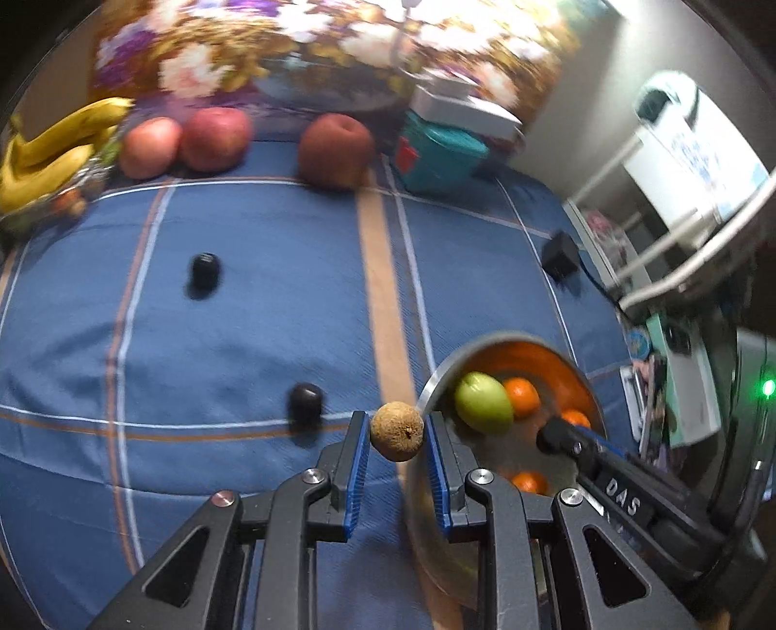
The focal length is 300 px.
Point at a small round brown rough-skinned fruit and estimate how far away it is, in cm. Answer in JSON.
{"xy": [396, 431], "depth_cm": 11.7}
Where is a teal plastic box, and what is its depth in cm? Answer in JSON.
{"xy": [439, 157], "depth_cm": 26.4}
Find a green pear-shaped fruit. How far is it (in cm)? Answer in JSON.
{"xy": [482, 402], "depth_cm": 19.7}
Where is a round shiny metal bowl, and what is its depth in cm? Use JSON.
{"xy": [439, 375], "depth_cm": 19.3}
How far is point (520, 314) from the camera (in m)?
0.293
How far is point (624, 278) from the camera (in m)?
0.439
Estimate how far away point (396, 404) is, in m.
0.126
